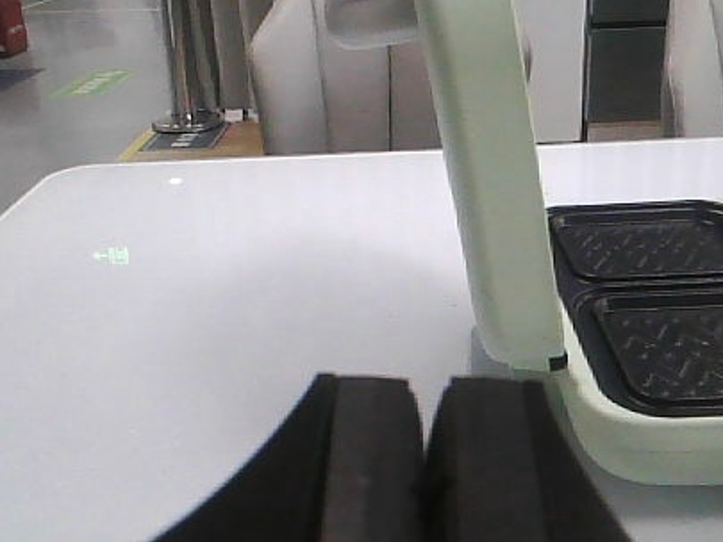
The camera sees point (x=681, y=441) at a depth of 0.35 metres.
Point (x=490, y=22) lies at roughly 0.29 metres from the camera.
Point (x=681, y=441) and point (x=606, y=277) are 0.14 metres apart.
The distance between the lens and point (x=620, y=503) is 0.39 metres.
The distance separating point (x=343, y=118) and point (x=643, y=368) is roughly 1.28 metres.
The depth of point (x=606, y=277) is 0.48 metres.
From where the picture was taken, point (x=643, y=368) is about 0.39 metres away.
